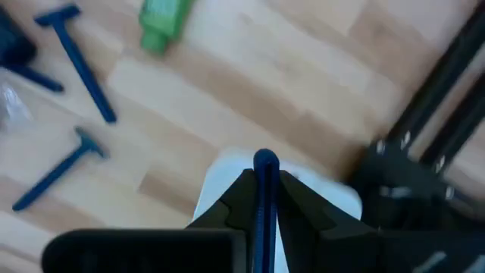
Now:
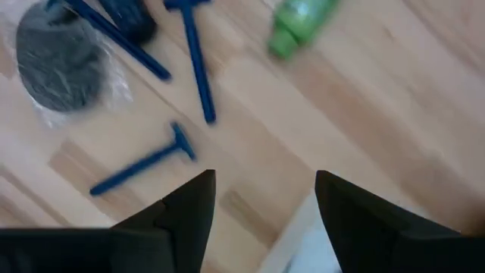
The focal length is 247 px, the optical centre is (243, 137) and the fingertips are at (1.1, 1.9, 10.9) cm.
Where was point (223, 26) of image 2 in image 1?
[101, 34]
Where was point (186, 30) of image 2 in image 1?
[62, 44]
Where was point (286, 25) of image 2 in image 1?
[151, 26]
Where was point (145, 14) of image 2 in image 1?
[18, 35]
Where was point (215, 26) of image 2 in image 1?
[92, 35]
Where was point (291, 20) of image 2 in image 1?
[154, 21]
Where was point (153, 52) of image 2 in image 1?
[40, 69]
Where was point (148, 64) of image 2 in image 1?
[38, 80]
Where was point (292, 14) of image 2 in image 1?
[152, 16]
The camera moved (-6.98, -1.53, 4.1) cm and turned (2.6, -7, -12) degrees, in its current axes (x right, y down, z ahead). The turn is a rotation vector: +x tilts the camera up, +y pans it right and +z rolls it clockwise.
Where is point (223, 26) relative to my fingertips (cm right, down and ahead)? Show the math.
Same point in image 1: (101, 34)
Lens distortion: small
Corrected for the turn = (101, 34) rotated by (-2.6, 7, 12) degrees = (162, 30)
Parallax in x = 162 - 223 = -61 px
Pixels from centre = 162 - 243 = -81 px
Depth = (focal length × move right - pixels from centre × move ahead) / parallax = (247 × (-6.98) - (-81) × 4.1) / (-61) = (-1724.06 - (-332.1)) / (-61) = -1391.96 / (-61) = 22.8 cm
Right of the camera = (x - centre x) × depth / focal length = (223 - 243) × 22.8 / 247 = -1.8 cm
Down from the camera = (y - centre y) × depth / focal length = (26 - 137) × 22.8 / 247 = -10.2 cm
From the fingertips = (right, down, depth) - fingertips = (-1.8, -10.2, 22.8) - (1.1, 1.9, 10.9) = (-2.9, -12.1, 11.9) cm
Between the fingers? no
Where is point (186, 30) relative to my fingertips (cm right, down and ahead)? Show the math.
Same point in image 1: (62, 44)
Lens distortion: small
Corrected for the turn = (62, 44) rotated by (-2.6, 7, 12) degrees = (127, 33)
Parallax in x = 127 - 186 = -59 px
Pixels from centre = 127 - 243 = -116 px
Depth = (focal length × move right - pixels from centre × move ahead) / parallax = (247 × (-6.98) - (-116) × 4.1) / (-59) = (-1724.06 - (-475.6)) / (-59) = -1248.46 / (-59) = 21.2 cm
Right of the camera = (x - centre x) × depth / focal length = (186 - 243) × 21.2 / 247 = -4.9 cm
Down from the camera = (y - centre y) × depth / focal length = (30 - 137) × 21.2 / 247 = -9.2 cm
From the fingertips = (right, down, depth) - fingertips = (-4.9, -9.2, 21.2) - (1.1, 1.9, 10.9) = (-6.0, -11.1, 10.3) cm
Between the fingers? no
